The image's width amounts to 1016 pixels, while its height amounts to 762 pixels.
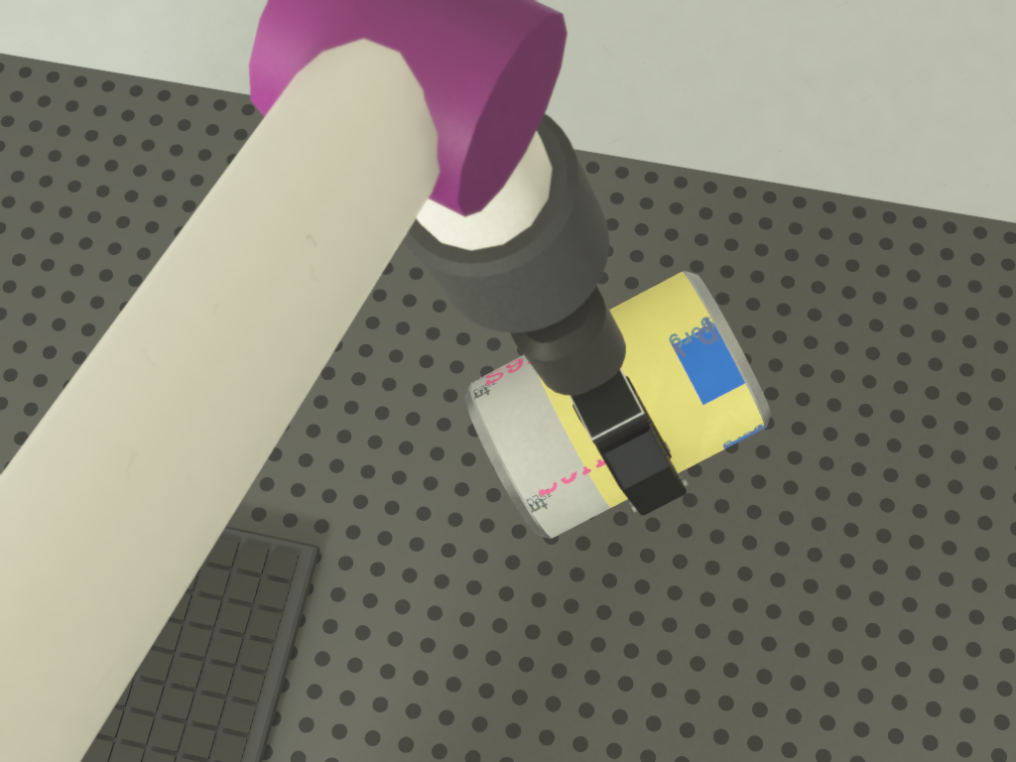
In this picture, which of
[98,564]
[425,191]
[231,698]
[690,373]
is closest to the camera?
[98,564]

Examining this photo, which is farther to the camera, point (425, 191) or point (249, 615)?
point (249, 615)

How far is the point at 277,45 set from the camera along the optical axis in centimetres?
38.8

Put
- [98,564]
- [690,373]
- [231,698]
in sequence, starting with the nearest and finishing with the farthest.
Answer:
[98,564] < [690,373] < [231,698]

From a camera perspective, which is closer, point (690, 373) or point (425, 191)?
point (425, 191)

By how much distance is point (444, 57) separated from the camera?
37.7cm

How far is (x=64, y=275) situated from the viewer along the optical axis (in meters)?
1.08

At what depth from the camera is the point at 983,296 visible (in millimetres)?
1067

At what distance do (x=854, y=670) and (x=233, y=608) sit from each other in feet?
1.24

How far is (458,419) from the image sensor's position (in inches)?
40.85

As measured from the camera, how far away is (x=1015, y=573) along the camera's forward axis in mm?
996

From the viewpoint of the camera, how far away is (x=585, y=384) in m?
0.54

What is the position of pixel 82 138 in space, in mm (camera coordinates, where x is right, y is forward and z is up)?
(-295, 1119, 169)

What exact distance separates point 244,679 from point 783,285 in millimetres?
432

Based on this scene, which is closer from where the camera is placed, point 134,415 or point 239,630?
point 134,415

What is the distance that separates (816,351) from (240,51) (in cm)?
115.4

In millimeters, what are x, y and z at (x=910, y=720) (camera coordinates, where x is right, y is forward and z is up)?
(240, 962, -203)

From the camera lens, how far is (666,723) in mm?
963

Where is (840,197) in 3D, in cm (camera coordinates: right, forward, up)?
(22.7, 109.6, 12.5)

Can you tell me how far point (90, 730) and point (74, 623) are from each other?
0.02 metres

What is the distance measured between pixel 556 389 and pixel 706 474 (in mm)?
493

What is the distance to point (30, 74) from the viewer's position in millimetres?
1139

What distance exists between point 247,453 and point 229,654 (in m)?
0.66
